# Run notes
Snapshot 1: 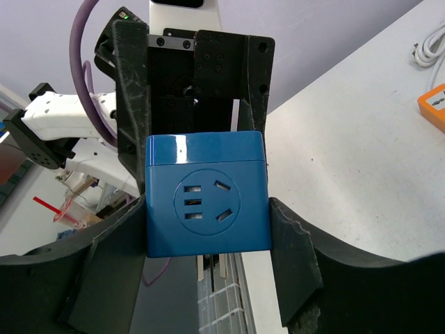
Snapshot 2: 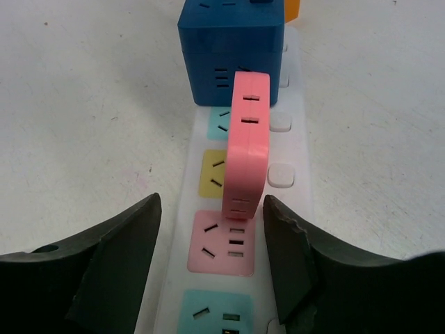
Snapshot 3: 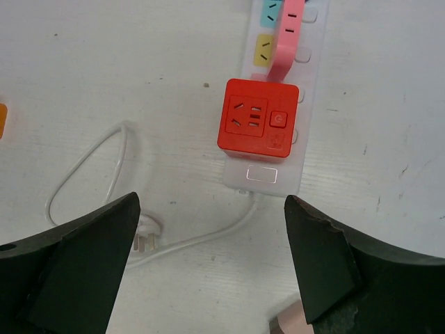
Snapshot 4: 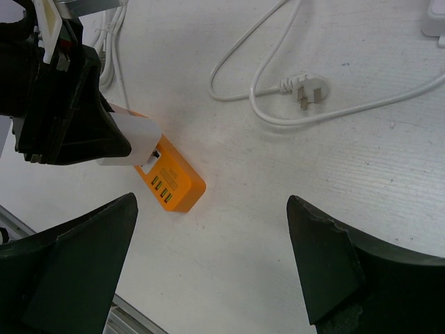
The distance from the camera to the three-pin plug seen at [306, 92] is 10.6 inches.
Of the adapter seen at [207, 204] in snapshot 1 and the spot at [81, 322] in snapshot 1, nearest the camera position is the spot at [81, 322] in snapshot 1.
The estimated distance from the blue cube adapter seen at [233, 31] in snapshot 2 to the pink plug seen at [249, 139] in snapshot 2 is 2.9 inches.
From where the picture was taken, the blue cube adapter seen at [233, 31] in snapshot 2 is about 5.7 inches away.
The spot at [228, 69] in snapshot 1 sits 8.5 inches from the camera.
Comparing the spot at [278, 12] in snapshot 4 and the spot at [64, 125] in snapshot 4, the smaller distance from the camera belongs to the spot at [64, 125] in snapshot 4.
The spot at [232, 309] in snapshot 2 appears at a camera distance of 5.0 inches.
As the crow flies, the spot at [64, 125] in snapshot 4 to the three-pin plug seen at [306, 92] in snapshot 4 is 8.5 inches.
